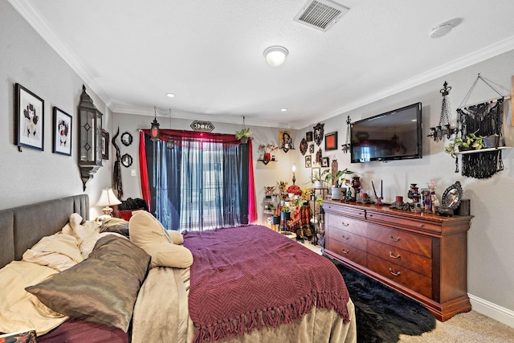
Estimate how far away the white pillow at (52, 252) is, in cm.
138.6
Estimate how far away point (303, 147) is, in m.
5.121
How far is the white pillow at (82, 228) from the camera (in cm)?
187.8
